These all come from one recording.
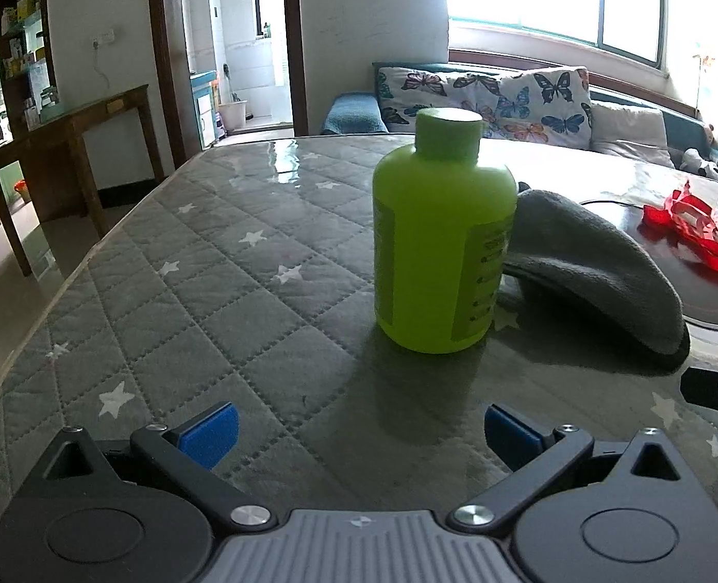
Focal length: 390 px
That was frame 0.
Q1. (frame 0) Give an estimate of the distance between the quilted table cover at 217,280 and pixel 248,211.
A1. 0.125 m

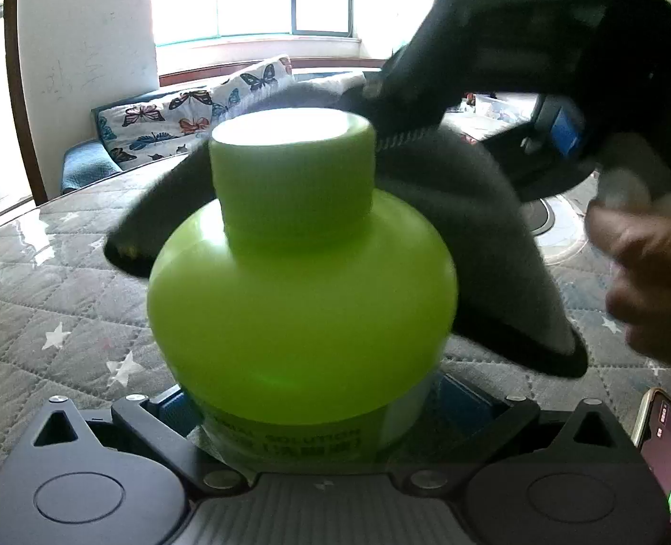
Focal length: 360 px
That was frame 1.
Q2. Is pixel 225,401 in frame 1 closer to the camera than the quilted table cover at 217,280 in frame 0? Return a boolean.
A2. True

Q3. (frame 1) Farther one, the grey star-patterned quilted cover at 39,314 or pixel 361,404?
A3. The grey star-patterned quilted cover at 39,314

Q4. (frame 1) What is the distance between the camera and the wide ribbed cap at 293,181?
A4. 0.058 m

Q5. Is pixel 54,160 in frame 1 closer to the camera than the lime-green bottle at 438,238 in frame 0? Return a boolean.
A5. False

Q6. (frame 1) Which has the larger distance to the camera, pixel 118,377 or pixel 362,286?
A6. Pixel 118,377

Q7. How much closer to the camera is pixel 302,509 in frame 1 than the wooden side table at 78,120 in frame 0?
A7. 1.293 m

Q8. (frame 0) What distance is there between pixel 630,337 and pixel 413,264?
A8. 0.152 m

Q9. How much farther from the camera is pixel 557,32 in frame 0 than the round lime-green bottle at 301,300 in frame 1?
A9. 2.172 m

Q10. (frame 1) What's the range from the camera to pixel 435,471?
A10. 0.060 m

